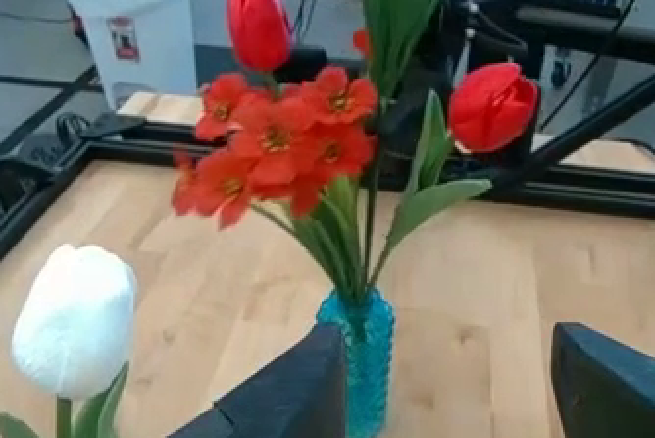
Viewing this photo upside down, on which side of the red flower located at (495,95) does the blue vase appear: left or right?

Right.

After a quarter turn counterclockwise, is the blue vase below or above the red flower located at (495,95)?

Below.

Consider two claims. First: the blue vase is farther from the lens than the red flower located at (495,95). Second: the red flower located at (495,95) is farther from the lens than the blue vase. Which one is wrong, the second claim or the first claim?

The second claim.

